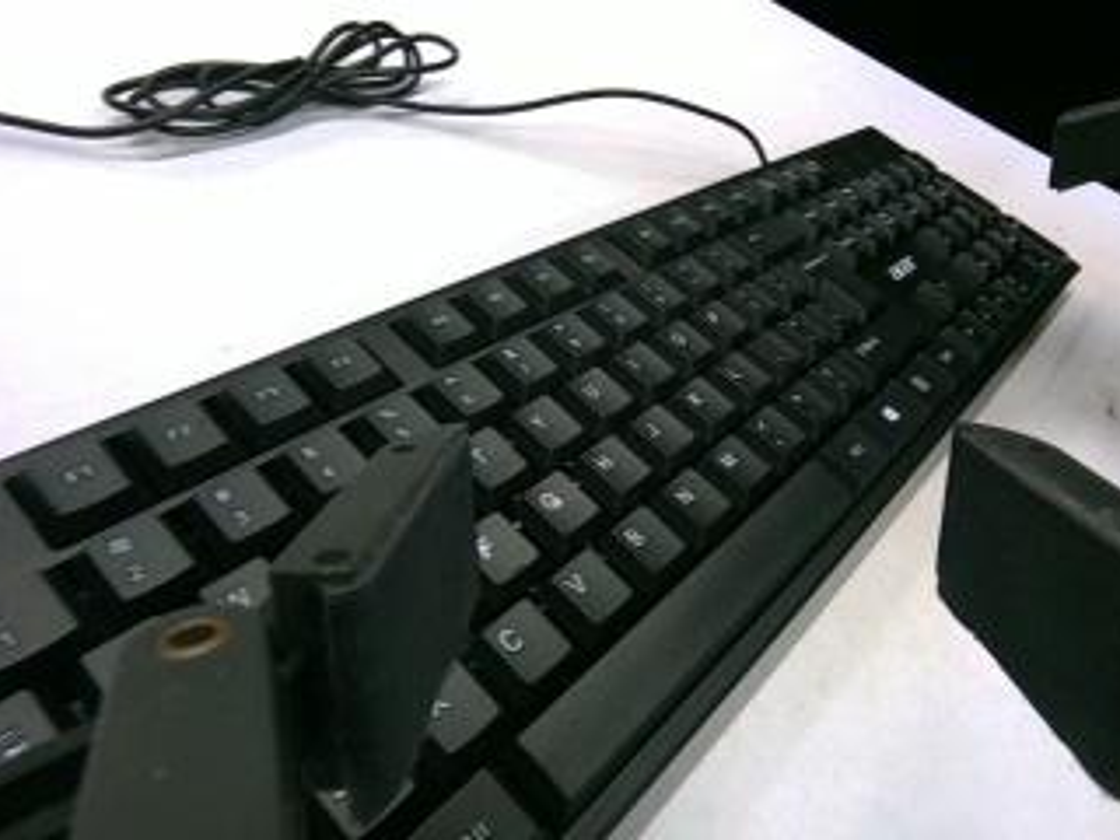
Question: What width must the gripper clear to close on the space bar?
Answer: 1.7 cm

Question: What's the depth of the keyboard in this frame?
Answer: 22.0 cm

